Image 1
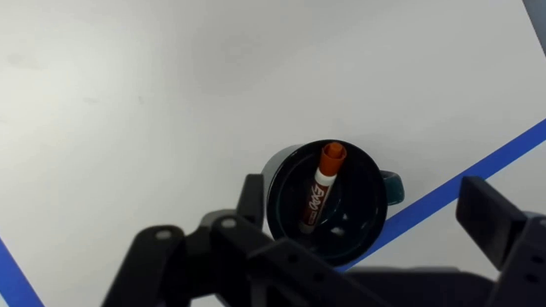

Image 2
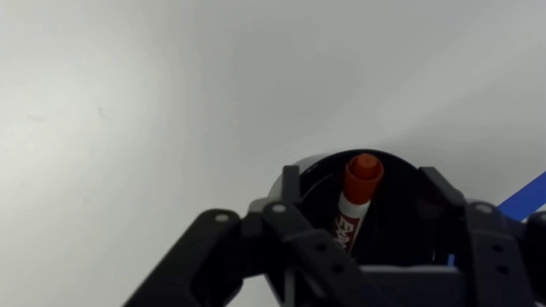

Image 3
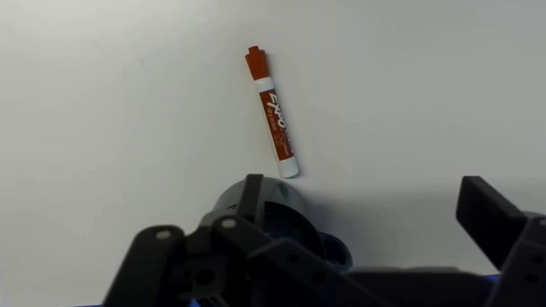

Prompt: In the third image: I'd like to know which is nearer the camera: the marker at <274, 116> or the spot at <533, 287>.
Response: The spot at <533, 287>.

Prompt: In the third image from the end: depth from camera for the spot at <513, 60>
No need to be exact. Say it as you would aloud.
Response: Four hundred twenty-two millimetres.

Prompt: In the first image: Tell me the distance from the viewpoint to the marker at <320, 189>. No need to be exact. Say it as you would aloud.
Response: Two hundred ninety-nine millimetres.

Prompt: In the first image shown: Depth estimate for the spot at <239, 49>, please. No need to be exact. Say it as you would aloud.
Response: Three hundred sixty-eight millimetres.

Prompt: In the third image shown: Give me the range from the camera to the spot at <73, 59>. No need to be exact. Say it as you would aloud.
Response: Three hundred thirty-two millimetres.

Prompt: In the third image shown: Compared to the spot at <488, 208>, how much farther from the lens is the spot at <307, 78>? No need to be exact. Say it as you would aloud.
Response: Two hundred five millimetres.

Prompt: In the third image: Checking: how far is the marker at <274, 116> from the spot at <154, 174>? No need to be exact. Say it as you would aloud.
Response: One hundred twenty-eight millimetres.

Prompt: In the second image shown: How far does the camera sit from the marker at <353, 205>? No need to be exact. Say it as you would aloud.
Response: One hundred ninety millimetres.

